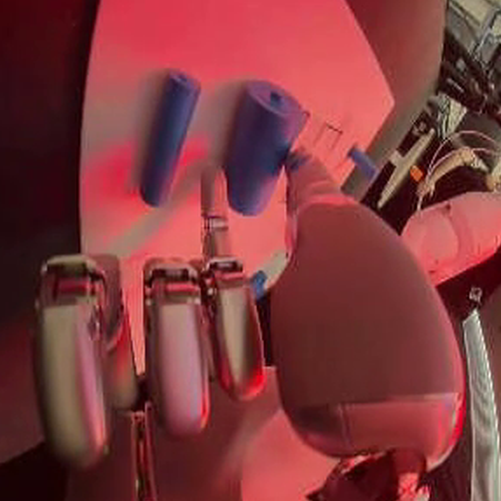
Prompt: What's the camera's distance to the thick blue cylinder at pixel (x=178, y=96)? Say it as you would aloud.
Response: Eighty-two millimetres

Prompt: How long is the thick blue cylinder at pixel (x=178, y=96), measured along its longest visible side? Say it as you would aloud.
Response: Forty-nine millimetres

